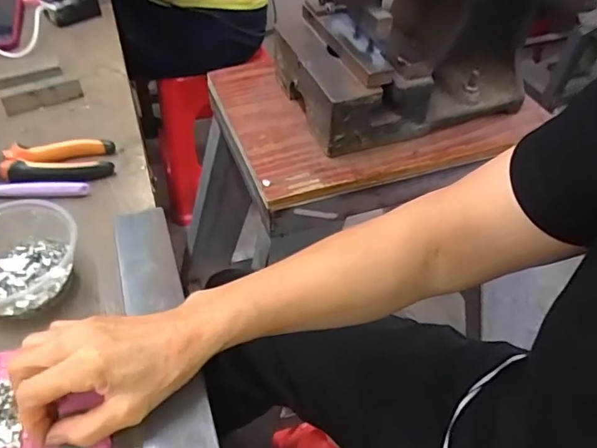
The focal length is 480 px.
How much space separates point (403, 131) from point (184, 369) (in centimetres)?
41.5

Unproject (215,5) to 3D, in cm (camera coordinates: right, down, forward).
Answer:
(-18.2, -47.9, 104.0)

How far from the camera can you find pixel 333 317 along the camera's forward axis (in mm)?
379

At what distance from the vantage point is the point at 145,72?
46.87 inches

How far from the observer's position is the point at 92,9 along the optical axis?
0.760m

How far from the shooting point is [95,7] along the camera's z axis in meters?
0.761

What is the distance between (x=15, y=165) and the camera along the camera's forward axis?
18.90 inches

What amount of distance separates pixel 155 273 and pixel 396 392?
317mm

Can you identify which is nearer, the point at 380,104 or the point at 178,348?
the point at 178,348

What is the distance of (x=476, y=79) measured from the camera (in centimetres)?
62.4

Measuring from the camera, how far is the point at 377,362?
22.13 inches

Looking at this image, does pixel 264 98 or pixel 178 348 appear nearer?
pixel 178 348

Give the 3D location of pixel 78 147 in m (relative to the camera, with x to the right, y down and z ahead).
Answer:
(-0.244, -0.085, 0.514)

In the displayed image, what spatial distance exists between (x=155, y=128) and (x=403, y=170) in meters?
1.194

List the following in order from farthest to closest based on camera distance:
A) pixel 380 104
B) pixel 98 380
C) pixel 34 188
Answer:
pixel 380 104, pixel 34 188, pixel 98 380

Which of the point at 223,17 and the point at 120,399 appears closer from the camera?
the point at 120,399

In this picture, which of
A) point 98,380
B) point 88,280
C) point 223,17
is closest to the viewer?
point 98,380

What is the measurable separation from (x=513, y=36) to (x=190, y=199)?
0.992 metres

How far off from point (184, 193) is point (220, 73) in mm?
737

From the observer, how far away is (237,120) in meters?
0.639

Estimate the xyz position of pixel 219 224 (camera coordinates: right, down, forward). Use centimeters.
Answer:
(-15.6, 0.2, 93.2)

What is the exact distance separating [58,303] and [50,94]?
1.045 ft

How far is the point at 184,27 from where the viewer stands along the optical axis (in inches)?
42.80
